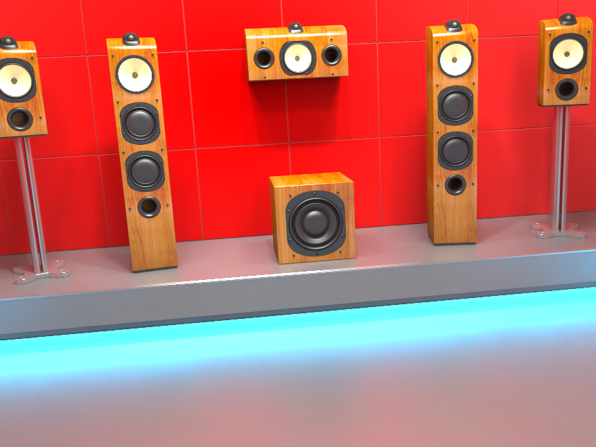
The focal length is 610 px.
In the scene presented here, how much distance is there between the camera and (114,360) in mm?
2480

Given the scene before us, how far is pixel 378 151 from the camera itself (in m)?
3.38

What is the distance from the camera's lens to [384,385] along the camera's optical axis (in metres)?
2.14

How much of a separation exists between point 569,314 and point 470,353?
63cm

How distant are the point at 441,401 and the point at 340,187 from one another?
110 cm

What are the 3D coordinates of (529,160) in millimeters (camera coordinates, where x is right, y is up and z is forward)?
(1317, 358, 3482)

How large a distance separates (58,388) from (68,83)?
1603mm

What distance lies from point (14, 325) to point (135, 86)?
1119 mm

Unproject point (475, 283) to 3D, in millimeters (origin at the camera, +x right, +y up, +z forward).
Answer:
(795, -270, 2743)

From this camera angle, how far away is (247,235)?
11.1ft

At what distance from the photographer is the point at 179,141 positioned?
10.7ft

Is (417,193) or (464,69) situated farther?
(417,193)

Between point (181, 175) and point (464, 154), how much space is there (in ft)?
4.79

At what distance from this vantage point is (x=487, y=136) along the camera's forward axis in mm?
3426

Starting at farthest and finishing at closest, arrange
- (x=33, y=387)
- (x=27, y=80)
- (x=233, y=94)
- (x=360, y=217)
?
(x=360, y=217)
(x=233, y=94)
(x=27, y=80)
(x=33, y=387)

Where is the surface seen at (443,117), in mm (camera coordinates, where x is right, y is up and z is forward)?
(731, 531, 3075)

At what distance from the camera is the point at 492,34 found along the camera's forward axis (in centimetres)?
332

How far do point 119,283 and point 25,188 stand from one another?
23.5 inches

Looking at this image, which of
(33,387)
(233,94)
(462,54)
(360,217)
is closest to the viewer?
(33,387)

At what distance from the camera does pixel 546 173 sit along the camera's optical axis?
3511 mm

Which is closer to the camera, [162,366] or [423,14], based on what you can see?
[162,366]

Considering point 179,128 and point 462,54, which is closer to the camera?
point 462,54

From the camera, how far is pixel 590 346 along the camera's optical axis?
7.76 ft
